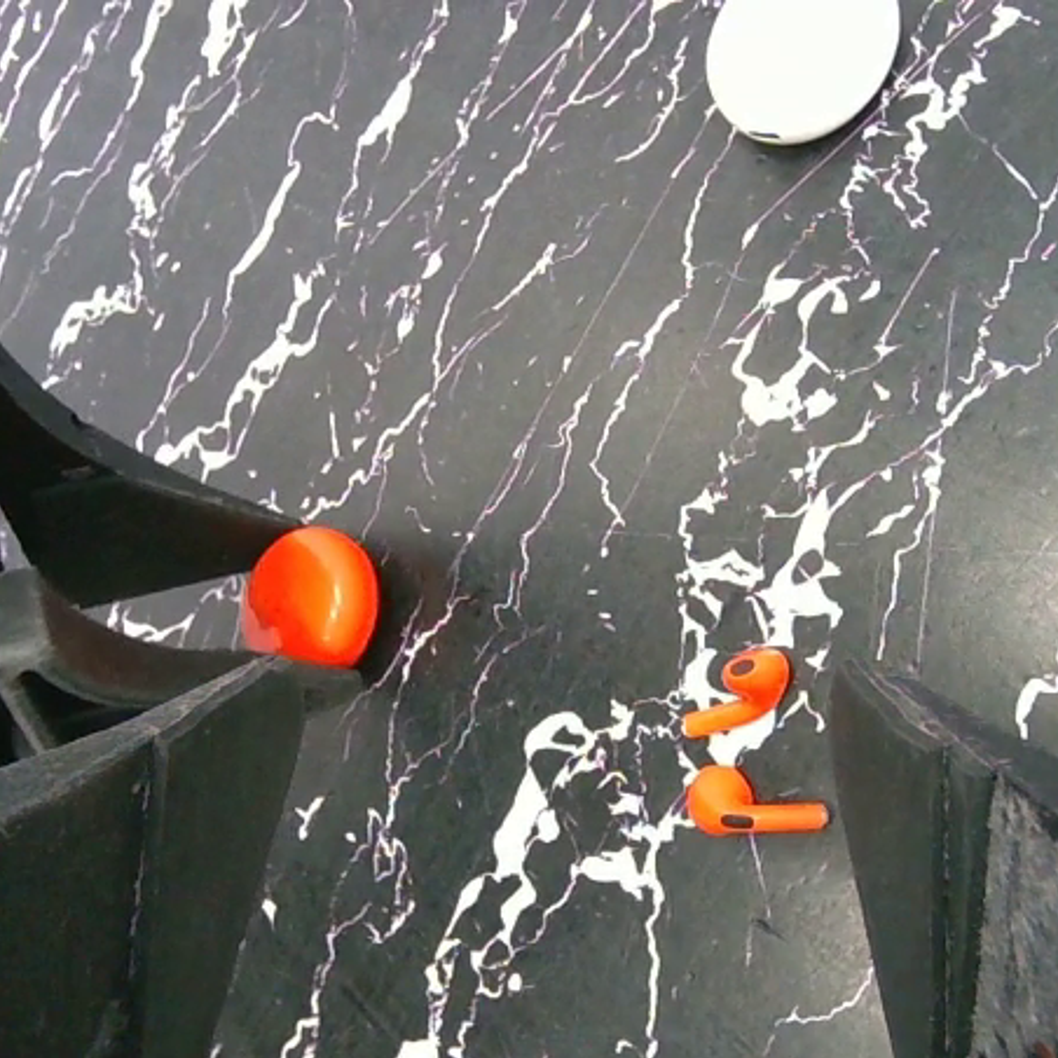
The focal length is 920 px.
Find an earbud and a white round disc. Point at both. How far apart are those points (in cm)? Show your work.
Earbud: pixel (722, 806), depth ~ 21.6 cm
White round disc: pixel (794, 69), depth ~ 23.3 cm
Difference across the image ~ 18.4 cm
Depth difference = 23.3 - 21.6 = 1.7 cm
Distance = sqrt(difference across the image**2 + depth difference**2) = sqrt(18.4**2 + 1.7**2) = 18.5 cm
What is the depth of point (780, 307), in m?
0.240
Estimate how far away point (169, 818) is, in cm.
10.2
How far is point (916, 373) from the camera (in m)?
0.220
